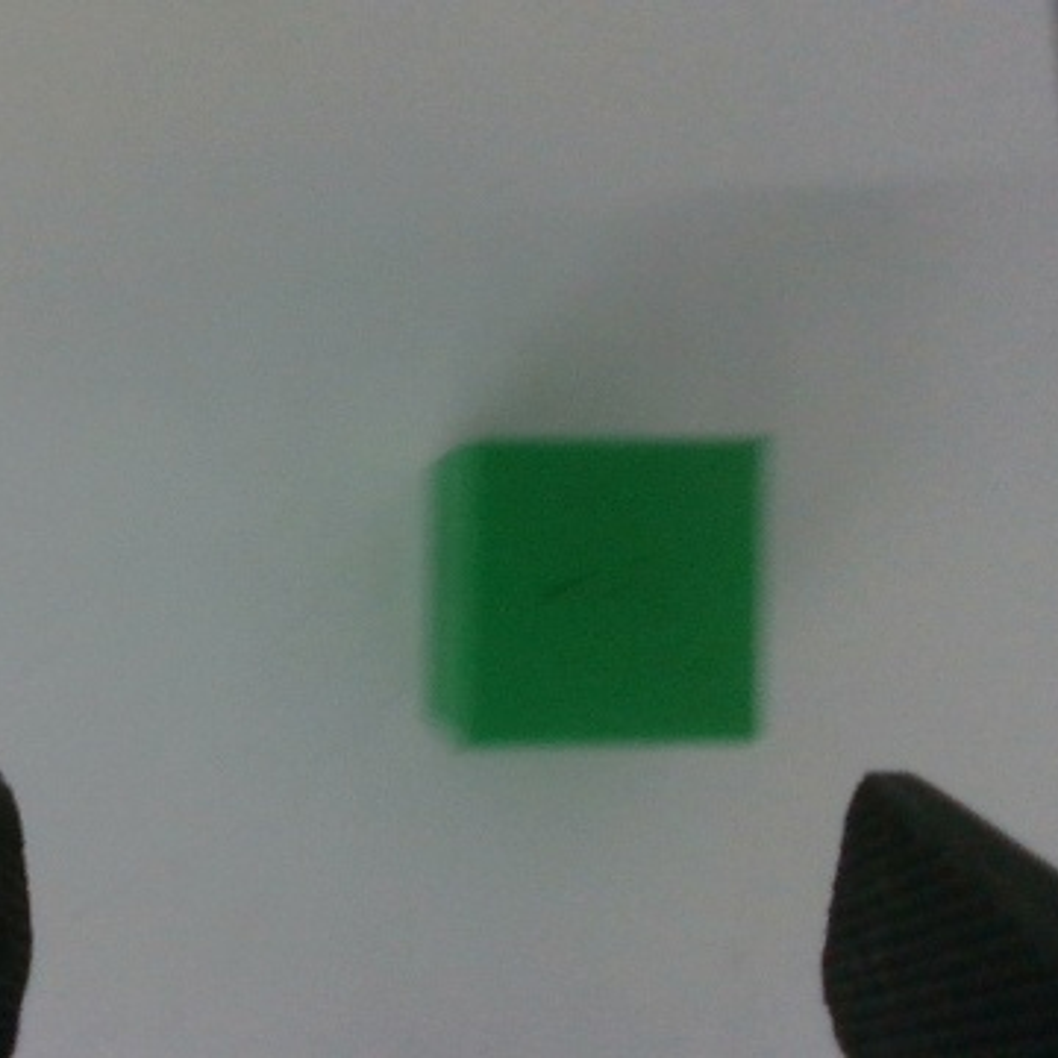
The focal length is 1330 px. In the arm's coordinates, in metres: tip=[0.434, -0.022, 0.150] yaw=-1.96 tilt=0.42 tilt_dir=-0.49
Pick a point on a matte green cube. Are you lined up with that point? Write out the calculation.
Matte green cube: pixel (592, 530)
Going straight down, the gripper lands at: (357, 732)
Error right in the picture ≈ 0.036 m
Error up in the picture ≈ 0.037 m
Picture right, in the arm's axes = (cos(yaw), sin(yaw)) = (cos(-1.96), sin(-1.96)) = (-0.379, -0.925)
Picture up, in the arm's axes = (-sin(yaw), cos(yaw)) = (0.925, -0.379)
Move = error right * picture right + error up * picture up = 0.036 * (-0.379, -0.925) + 0.037 * (0.925, -0.379) = (0.021, -0.047) m
New position = tip + move = (0.434, -0.022) + (0.021, -0.047) = (0.455, -0.069) m
Length of the move = sqrt(0.021^2 + (-0.047)^2) = 0.051 m
Lined up (within 0.02 m)? 0.051 >= 0.02, so no
